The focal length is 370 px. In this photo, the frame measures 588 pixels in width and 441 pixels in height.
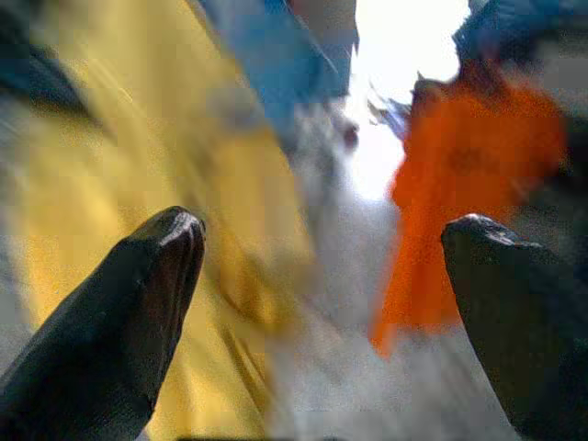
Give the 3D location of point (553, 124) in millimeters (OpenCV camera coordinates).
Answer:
(604, -222, 856)

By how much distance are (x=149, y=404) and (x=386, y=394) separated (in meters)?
0.980

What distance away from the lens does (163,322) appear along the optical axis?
7.5 centimetres

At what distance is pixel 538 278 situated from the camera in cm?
6.8

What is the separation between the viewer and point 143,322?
66 mm

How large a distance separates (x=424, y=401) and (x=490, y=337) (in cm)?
97.3

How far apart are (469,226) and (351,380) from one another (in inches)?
38.09

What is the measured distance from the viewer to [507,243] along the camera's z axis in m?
0.078

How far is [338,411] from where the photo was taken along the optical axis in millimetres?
900

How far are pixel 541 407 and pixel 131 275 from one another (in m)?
0.076

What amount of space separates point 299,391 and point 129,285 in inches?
38.12

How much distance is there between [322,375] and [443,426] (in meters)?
0.303

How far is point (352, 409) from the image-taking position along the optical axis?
90.2cm

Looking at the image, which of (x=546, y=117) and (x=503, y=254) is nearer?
(x=503, y=254)

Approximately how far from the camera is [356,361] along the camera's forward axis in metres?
1.001

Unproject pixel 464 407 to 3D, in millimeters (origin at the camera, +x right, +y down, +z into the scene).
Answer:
(414, 456, 898)

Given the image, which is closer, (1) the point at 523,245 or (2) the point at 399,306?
(1) the point at 523,245

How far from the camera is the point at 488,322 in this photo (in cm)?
8.0

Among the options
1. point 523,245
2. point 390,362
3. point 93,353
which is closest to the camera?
point 93,353

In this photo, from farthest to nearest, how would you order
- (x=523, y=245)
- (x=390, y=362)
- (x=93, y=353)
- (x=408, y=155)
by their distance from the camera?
(x=390, y=362) → (x=408, y=155) → (x=523, y=245) → (x=93, y=353)

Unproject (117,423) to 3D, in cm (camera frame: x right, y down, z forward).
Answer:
(-3.1, 3.5, 6.4)

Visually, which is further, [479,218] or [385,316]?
[385,316]

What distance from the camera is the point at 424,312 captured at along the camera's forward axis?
2.997 feet
